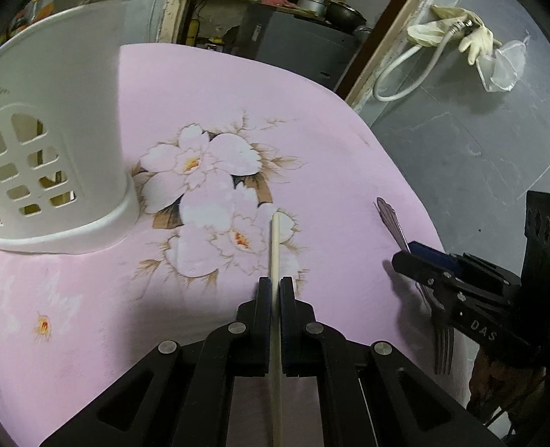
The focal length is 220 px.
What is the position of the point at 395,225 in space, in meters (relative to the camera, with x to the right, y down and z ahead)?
(0.119, 0.001, 0.198)

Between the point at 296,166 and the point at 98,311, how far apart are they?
0.20m

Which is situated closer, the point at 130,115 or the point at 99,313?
the point at 99,313

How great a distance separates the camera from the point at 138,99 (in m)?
0.18

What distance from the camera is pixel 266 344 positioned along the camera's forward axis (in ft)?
0.24

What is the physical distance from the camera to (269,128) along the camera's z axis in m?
0.22

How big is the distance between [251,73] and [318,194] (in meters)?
0.24

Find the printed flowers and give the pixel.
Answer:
(206,185)

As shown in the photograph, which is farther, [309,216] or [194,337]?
[309,216]

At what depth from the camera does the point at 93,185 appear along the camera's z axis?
80 millimetres

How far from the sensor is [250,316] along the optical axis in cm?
8.7

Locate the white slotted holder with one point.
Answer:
[53, 146]

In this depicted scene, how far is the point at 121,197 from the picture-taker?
107 mm

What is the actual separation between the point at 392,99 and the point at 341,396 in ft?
2.85

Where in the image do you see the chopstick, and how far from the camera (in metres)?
(274, 244), 0.150 metres

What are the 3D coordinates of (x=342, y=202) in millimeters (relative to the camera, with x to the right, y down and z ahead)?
(62, -20, 200)

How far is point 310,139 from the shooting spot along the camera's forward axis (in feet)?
0.78

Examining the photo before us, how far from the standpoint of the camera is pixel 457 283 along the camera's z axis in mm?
110

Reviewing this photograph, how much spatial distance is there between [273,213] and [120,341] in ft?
0.44

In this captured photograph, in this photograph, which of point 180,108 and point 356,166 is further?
point 356,166
